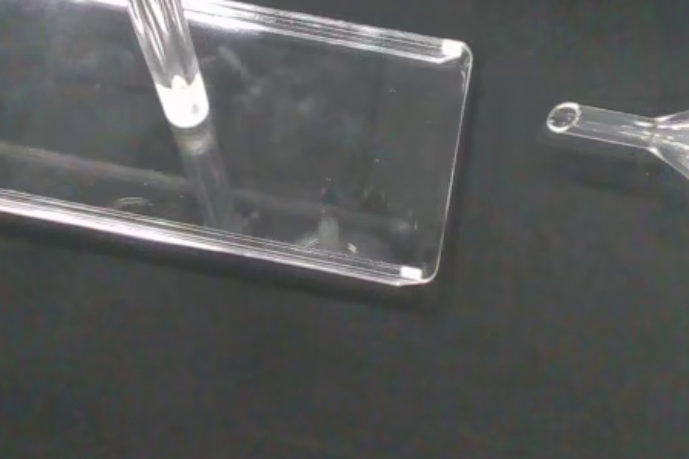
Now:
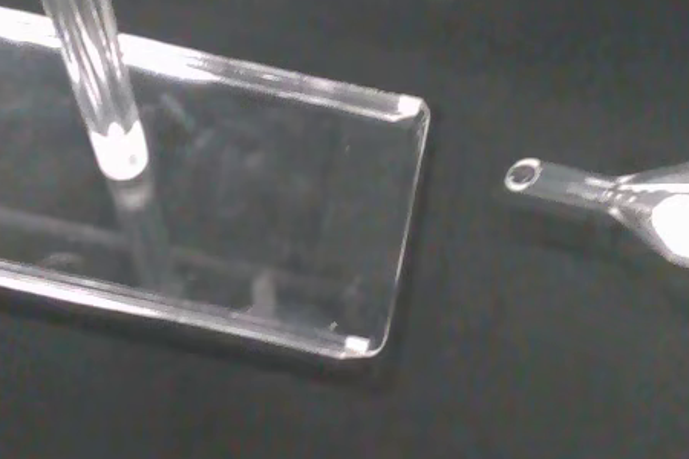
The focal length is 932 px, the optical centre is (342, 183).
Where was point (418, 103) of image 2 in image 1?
[461, 46]
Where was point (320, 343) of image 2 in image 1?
[377, 272]
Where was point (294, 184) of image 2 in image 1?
[345, 128]
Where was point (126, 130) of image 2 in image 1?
[188, 82]
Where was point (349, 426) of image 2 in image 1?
[402, 351]
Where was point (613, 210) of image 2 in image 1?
[652, 148]
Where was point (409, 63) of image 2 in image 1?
[453, 9]
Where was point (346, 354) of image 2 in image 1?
[402, 281]
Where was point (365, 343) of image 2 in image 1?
[418, 272]
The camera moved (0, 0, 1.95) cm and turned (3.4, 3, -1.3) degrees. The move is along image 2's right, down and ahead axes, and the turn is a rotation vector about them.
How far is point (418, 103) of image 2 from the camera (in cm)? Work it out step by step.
Match in image 1: (461, 46)
Lens distortion: small
With the camera's turn undone = (461, 46) rotated by (-3.4, -3, 1.3) degrees = (413, 105)
Shift in x = 413 - 418 = -5 px, too small to triangulate
Depth: about 34.5 cm
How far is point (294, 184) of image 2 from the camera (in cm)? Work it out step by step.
Match in image 1: (345, 128)
Lens distortion: small
With the camera's turn undone = (345, 128) rotated by (-3.4, -3, 1.3) degrees = (297, 183)
Shift in x = 297 - 294 = 3 px, too small to triangulate
Depth: about 32.7 cm
